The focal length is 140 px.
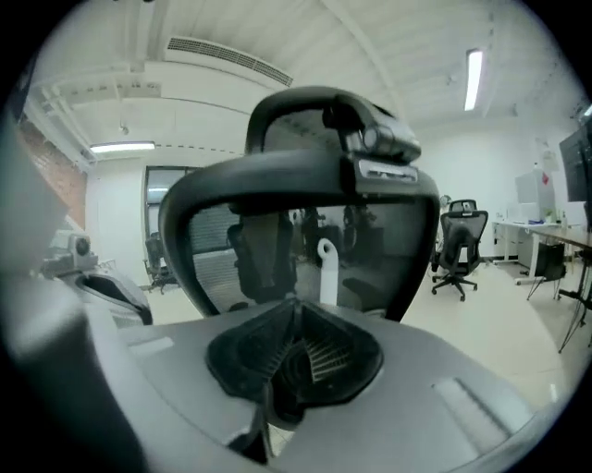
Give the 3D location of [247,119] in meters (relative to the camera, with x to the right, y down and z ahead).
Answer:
(-0.817, -1.843, 1.802)

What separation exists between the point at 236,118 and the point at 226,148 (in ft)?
3.490

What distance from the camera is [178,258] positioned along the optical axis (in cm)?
12.8

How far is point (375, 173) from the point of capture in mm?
112

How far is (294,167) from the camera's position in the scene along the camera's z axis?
0.394ft

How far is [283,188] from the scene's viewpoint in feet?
0.402

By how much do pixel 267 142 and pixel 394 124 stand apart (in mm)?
164

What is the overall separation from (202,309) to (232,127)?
3093mm

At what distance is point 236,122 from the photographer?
6.551ft

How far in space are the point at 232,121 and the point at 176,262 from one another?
9.573ft

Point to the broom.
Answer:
(327, 272)

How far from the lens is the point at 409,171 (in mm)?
122

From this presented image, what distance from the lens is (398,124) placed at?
107mm

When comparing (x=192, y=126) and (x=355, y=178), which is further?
(x=192, y=126)

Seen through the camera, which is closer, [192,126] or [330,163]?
[330,163]

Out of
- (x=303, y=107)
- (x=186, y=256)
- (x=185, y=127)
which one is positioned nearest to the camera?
(x=186, y=256)

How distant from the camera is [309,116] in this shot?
17.4 centimetres

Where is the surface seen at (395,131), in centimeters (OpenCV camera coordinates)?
(9.4, -9.9, 10.1)
